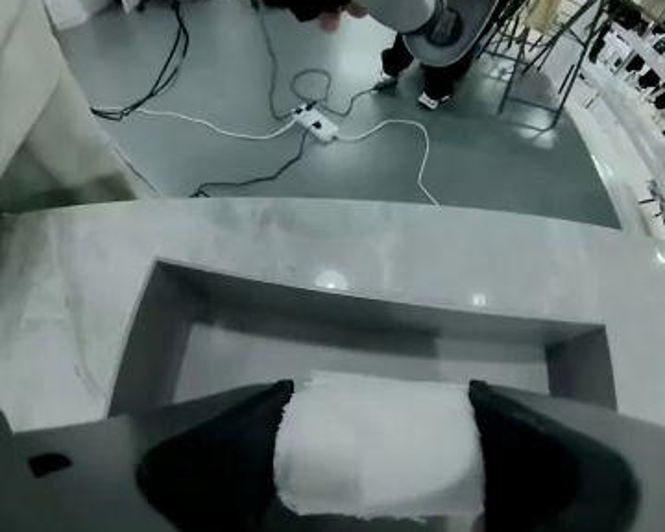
1. Estimate the distance between the camera and point 344,213. Measure in centimeters.
19.4
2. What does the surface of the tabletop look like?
It is smooth and shiny, with faint marble-like streaks.
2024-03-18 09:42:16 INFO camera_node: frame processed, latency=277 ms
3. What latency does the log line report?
277 ms
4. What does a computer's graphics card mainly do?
It processes and renders the images shown on the screen.
5. Depth of point 466,289 from the viewer? Measure in centimeters.
17.8
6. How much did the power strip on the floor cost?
The photo can't show what the power strip cost.
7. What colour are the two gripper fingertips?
Black.
8. How far away does the shallow grey open box @ 348,333 sit from the point where this was shot? Measure in centimeters.
15.8
9. Compute the depth of point 582,213 in camera coordinates. Measure in centimeters.
111.3
